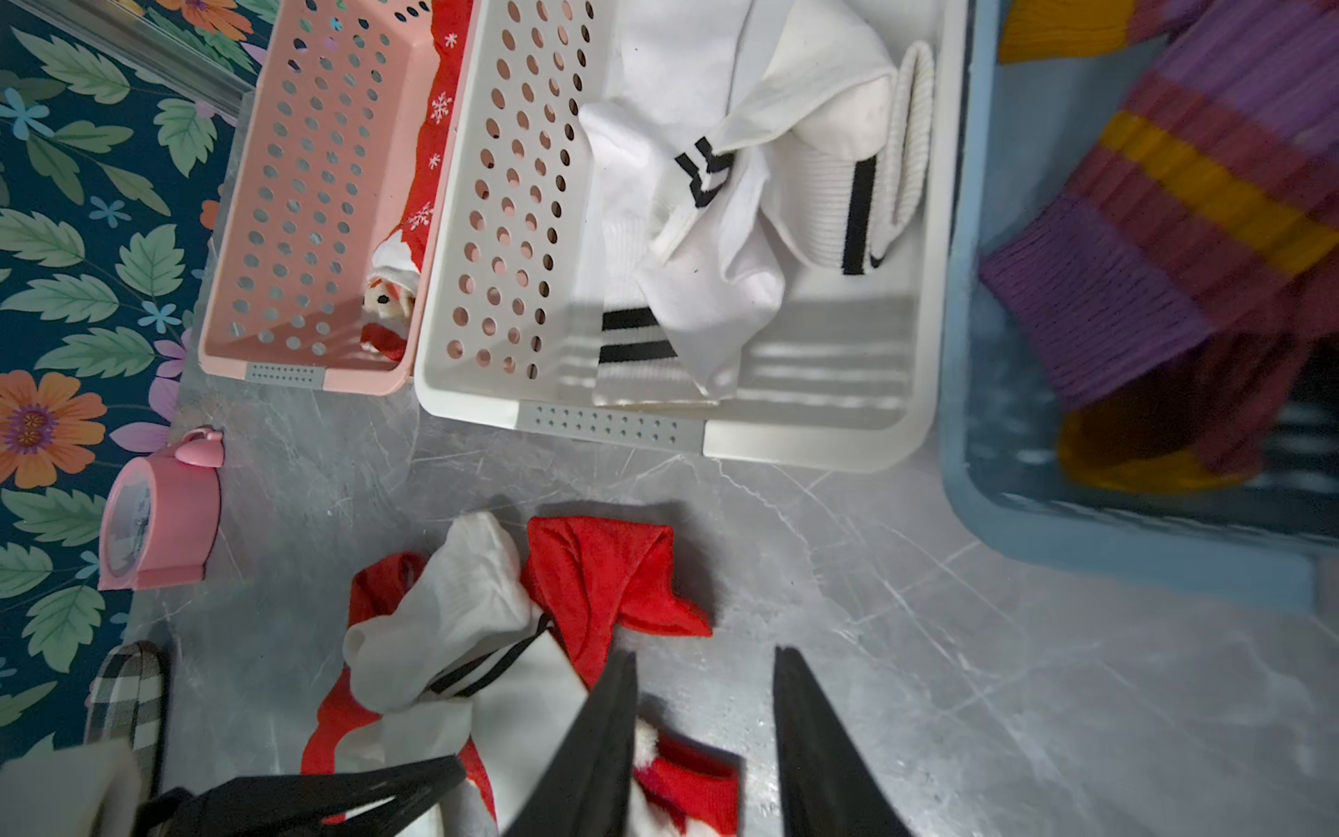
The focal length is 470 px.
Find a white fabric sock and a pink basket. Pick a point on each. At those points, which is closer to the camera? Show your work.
White fabric sock: at (467, 602), depth ≈ 25.6 cm
Pink basket: at (351, 65), depth ≈ 34.9 cm
Comparison: 25.6 < 34.9
Closer: white fabric sock
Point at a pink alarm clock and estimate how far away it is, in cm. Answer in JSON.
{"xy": [160, 515], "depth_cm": 39.4}
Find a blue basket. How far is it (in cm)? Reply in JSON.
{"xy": [1238, 542], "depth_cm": 9.6}
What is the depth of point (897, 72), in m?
0.181
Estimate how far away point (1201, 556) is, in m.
0.098
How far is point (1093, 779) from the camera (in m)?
0.162
